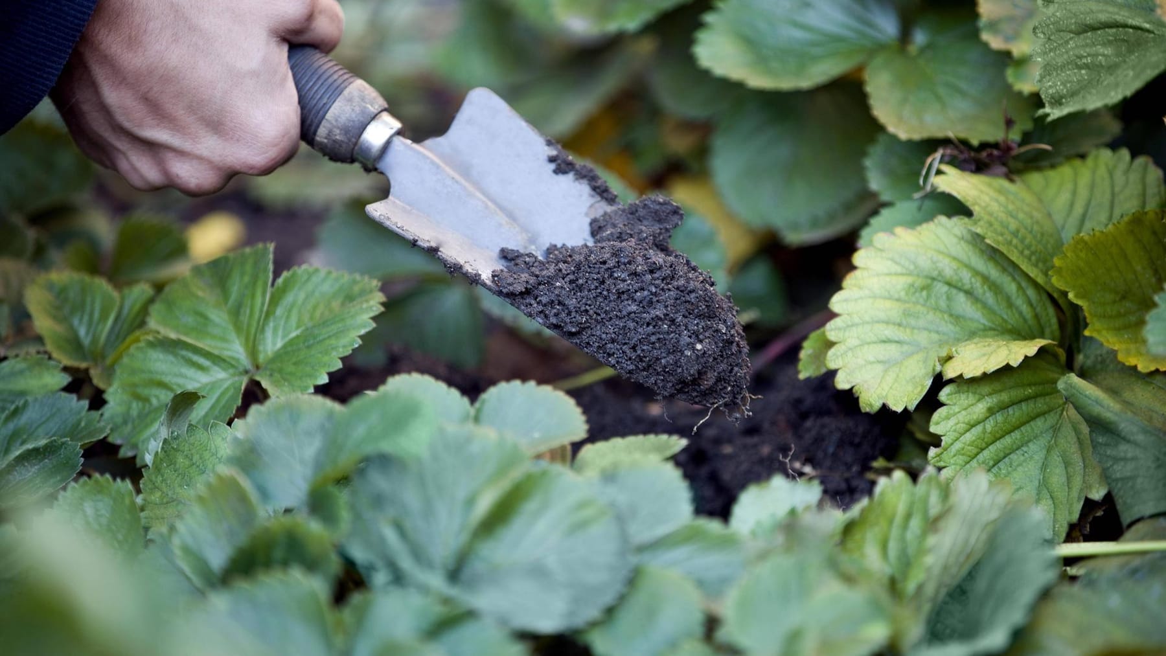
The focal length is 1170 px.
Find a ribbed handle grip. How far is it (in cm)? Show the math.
Position in the image: (331, 103)
Edges: (303, 46), (355, 160)
Span in pixels = sqrt((355 - 303)^2 + (160 - 46)^2) = 125 px
True span ≈ 5.7 cm
Distance from the camera = focal length * true span / span in pixels = 1170 * 5.7 / 125 = 53.4 cm
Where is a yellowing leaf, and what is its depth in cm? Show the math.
Position in the image: (931, 313)
Edges: (830, 350), (1036, 284)
Span in pixels = sqrt((1036 - 830)^2 + (350 - 284)^2) = 216 px
True span ≈ 9.1 cm
Distance from the camera = focal length * true span / span in pixels = 1170 * 9.1 / 216 = 49.3 cm
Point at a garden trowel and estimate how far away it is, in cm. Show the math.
Position in the image: (449, 170)
Edges: (295, 84), (589, 240)
Span in pixels = sqrt((589 - 295)^2 + (240 - 84)^2) = 333 px
True span ≈ 15.2 cm
Distance from the camera = focal length * true span / span in pixels = 1170 * 15.2 / 333 = 53.4 cm
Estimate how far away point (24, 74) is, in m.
0.494
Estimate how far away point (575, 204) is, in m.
0.536
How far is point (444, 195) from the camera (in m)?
0.530
